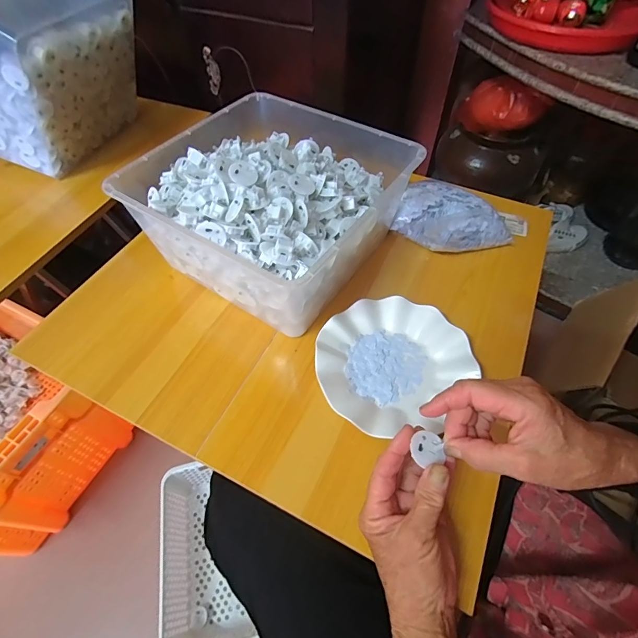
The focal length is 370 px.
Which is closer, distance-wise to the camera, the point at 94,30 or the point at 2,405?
the point at 94,30

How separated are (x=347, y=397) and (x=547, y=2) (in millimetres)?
972

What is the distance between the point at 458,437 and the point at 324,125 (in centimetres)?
47.1

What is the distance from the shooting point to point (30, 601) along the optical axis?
85.9 centimetres

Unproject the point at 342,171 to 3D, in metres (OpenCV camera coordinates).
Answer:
(0.033, -0.202, 0.513)

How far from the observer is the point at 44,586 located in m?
0.894

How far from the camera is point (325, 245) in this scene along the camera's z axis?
0.413 m

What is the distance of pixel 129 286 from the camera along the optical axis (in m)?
0.533

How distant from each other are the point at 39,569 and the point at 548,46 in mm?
1670

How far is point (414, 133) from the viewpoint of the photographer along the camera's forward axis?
123.3 cm

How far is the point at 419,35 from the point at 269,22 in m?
0.542

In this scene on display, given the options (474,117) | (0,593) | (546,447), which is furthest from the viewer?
(474,117)

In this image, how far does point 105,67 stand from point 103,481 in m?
0.855

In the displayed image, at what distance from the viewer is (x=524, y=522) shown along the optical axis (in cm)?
41.2

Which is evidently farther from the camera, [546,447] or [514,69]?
[514,69]

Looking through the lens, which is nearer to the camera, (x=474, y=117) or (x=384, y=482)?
(x=384, y=482)

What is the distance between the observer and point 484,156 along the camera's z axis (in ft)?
3.544

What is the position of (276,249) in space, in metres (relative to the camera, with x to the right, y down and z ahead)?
(-0.044, -0.073, 0.395)

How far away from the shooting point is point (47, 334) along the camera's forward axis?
0.480 m

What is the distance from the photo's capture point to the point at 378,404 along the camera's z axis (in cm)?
42.6

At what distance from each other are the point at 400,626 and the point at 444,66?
1.283 m

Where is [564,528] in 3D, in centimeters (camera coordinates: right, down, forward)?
(26.3, 22.5, 40.2)

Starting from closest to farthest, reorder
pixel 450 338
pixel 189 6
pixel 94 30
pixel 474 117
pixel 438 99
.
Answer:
pixel 450 338 < pixel 94 30 < pixel 189 6 < pixel 474 117 < pixel 438 99
